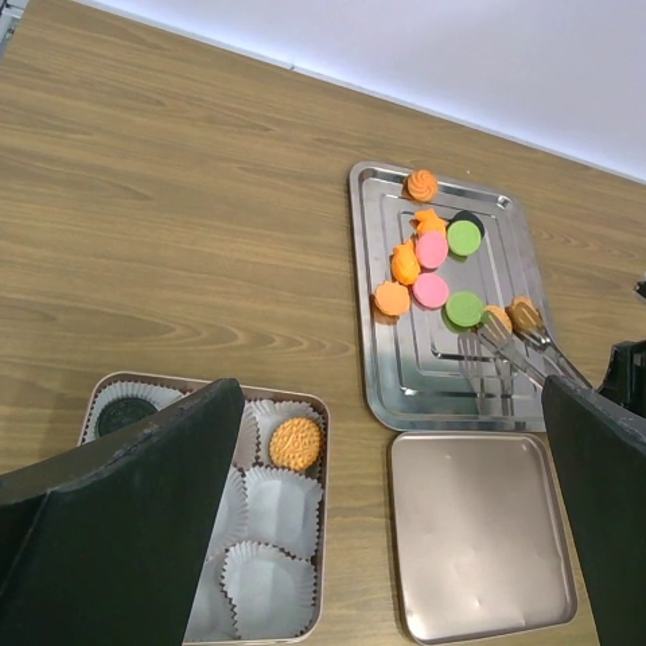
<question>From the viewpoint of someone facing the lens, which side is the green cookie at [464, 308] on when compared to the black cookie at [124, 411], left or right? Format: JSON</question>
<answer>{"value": "left"}</answer>
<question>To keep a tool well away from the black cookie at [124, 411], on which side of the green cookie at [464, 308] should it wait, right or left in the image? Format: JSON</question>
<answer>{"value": "right"}</answer>
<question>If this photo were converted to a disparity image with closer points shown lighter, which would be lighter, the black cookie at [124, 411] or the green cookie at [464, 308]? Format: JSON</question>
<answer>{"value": "the black cookie"}</answer>
